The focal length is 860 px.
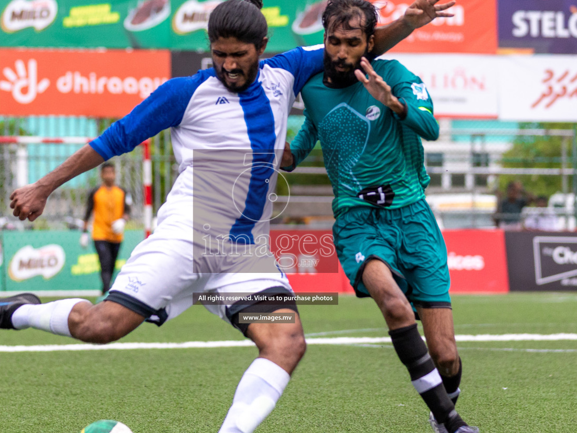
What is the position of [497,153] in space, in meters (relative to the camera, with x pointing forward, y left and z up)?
(16.72, -4.02, 1.21)

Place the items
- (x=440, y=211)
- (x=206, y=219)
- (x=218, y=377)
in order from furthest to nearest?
(x=440, y=211) > (x=218, y=377) > (x=206, y=219)

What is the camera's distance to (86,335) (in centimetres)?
340

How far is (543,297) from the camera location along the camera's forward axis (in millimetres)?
13681

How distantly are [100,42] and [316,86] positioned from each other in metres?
12.7

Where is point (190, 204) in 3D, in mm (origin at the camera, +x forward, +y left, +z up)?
(3510, 401, 47)

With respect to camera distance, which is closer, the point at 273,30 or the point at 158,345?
the point at 158,345

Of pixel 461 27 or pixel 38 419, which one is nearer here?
pixel 38 419

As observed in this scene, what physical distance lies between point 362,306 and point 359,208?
853 cm

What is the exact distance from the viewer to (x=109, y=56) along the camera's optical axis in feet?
50.8

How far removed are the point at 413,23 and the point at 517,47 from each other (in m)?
13.4

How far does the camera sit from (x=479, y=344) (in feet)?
25.9

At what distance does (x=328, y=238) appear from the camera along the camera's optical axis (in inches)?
299

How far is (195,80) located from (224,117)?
0.19 meters

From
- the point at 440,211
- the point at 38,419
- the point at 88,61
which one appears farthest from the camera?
the point at 440,211

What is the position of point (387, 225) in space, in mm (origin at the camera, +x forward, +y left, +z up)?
(3826, -439, -42)

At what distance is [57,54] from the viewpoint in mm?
15340

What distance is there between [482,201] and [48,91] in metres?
9.39

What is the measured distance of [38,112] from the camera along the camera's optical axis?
50.3ft

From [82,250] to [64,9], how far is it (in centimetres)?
455

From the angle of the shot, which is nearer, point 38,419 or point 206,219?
point 206,219

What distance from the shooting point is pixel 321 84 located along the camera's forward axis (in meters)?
3.90

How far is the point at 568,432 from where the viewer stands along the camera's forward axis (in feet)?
13.9
